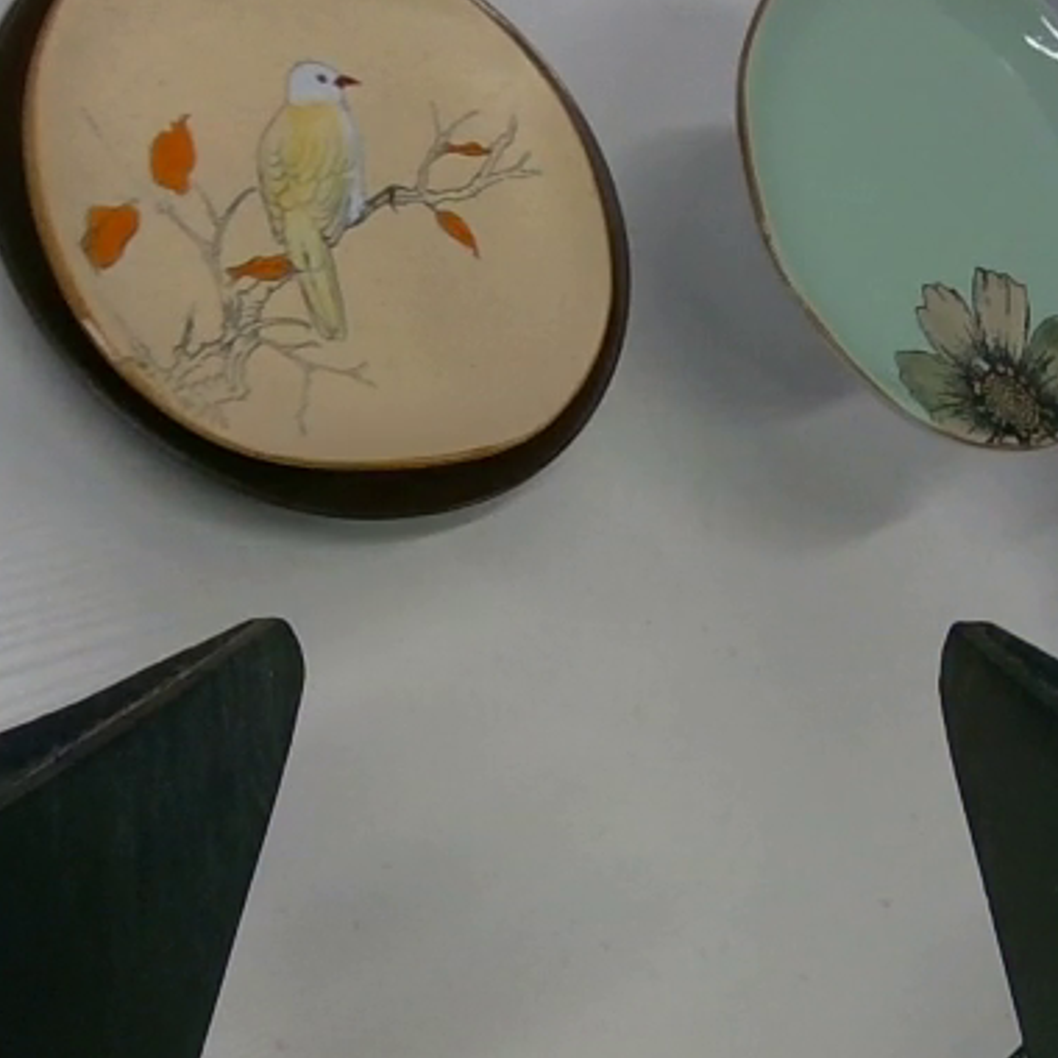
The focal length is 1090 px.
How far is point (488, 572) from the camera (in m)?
0.399
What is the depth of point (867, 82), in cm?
35.5
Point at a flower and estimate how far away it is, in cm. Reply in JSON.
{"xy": [1006, 368], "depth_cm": 37.3}
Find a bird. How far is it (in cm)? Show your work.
Pixel: (313, 210)
Endpoints: (264, 203), (364, 197)
Size in the image = sqrt((364 - 264)^2 + (203 - 197)^2) = 100 px
Actual size: about 3.5 cm
Depth = focal length * actual size / size in the image = 1090 * 3.5 / 100 = 38.1 cm
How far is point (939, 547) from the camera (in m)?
0.538
